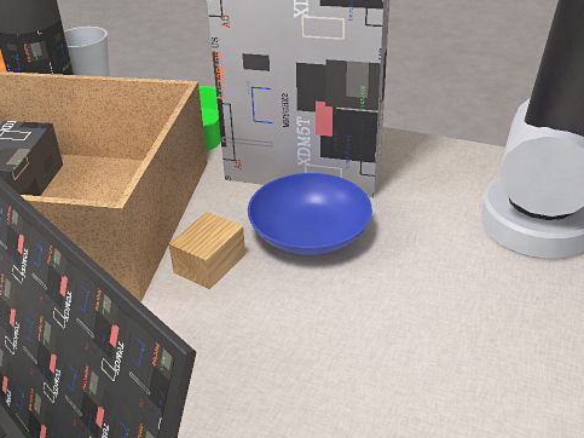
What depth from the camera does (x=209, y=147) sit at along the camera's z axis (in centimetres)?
95.2

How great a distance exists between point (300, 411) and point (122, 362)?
0.666 ft

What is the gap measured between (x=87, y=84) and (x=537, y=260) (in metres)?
0.570

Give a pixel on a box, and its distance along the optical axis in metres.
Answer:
[299, 52], 0.764 metres

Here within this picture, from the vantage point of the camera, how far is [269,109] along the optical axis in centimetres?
81.7

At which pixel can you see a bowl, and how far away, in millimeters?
(310,213), 831 millimeters

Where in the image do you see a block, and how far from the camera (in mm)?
(207, 249), 727 mm

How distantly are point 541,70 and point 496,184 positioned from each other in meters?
0.160

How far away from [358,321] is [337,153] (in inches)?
8.71

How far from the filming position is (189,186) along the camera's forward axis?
857 mm

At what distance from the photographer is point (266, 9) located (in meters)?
0.742

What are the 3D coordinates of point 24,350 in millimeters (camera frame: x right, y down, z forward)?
(-216, 106, 568)

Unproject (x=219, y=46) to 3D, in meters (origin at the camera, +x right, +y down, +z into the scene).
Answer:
(-0.081, -0.193, 0.782)

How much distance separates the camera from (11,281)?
570 millimetres

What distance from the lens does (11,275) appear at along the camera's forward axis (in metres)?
0.569

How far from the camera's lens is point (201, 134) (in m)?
0.889

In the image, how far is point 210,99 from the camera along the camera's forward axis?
103.0 centimetres
